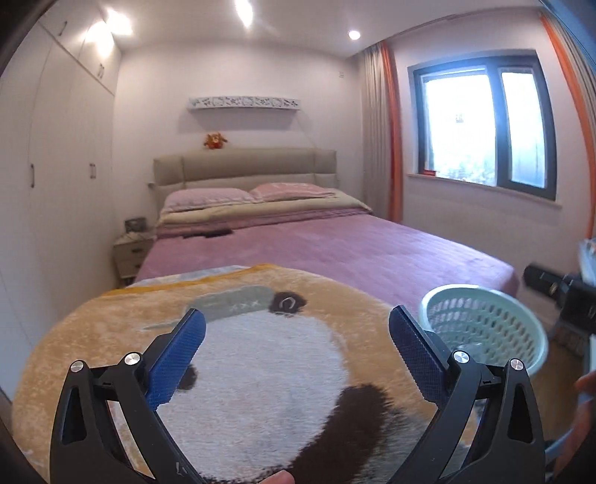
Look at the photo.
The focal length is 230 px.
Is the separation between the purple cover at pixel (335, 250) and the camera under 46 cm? no
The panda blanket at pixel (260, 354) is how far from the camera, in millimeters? I'd estimate 232 mm.
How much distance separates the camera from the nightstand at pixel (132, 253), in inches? Close to 64.7 in.
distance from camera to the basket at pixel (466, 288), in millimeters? 374 mm, roughly.
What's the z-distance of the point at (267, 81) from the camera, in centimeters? 200.8 cm from the camera.
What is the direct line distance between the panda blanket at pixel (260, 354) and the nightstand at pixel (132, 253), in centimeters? It comes to 201.5 cm.
